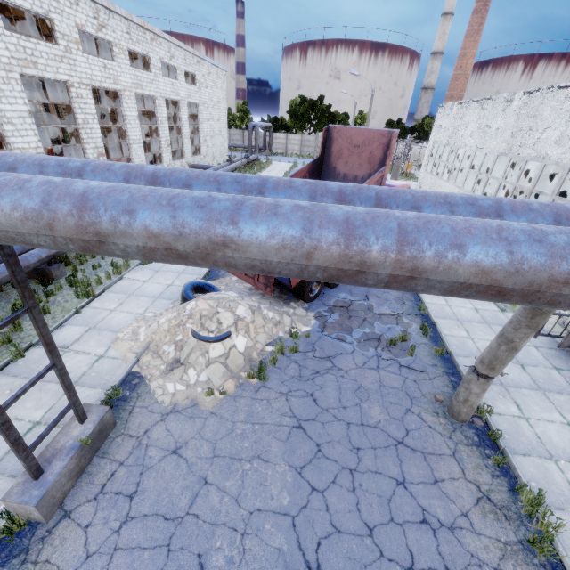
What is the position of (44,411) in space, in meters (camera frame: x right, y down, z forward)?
(-5.32, 2.78, 6.29)

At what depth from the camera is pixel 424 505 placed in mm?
5195

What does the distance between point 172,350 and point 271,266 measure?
6.80 meters

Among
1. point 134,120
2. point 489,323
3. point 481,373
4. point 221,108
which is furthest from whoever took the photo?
point 221,108

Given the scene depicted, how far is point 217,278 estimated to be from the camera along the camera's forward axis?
11.8 metres

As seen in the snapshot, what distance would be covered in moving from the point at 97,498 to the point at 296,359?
5.06 m

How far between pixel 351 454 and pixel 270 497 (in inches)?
72.4

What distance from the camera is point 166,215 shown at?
196 cm

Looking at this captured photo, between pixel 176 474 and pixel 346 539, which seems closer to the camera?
pixel 346 539

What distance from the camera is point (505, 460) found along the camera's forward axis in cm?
585

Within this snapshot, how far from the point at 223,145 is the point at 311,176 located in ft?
110

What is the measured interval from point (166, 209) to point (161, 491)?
5444mm

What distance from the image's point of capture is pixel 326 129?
39.1 ft

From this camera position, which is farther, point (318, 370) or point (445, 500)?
point (318, 370)

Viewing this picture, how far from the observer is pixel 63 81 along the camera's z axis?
15.2 meters

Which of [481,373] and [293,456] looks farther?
[481,373]

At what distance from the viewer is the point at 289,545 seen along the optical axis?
4.58 metres

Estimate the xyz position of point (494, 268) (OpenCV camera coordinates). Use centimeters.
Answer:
(133, -10, 181)

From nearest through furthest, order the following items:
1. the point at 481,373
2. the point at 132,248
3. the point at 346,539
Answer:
the point at 132,248 → the point at 346,539 → the point at 481,373

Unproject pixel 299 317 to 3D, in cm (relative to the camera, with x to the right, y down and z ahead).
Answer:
(50, 111, 977)

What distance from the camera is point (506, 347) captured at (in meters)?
5.40

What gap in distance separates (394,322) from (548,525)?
590cm

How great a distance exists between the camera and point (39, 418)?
614cm
